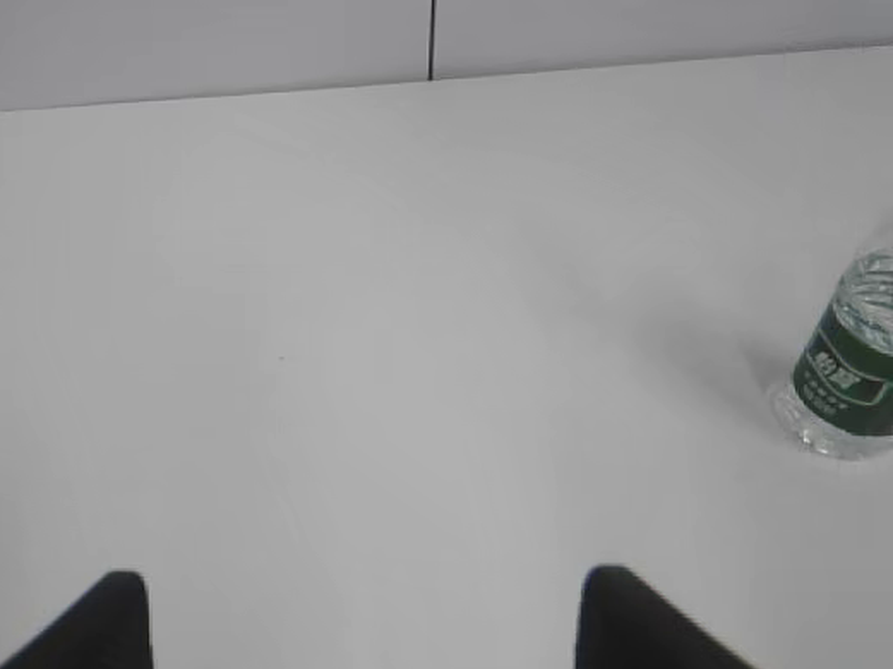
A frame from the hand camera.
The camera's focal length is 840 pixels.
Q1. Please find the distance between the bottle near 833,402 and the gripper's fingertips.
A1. roughly 37 centimetres

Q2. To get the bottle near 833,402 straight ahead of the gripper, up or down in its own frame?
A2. down

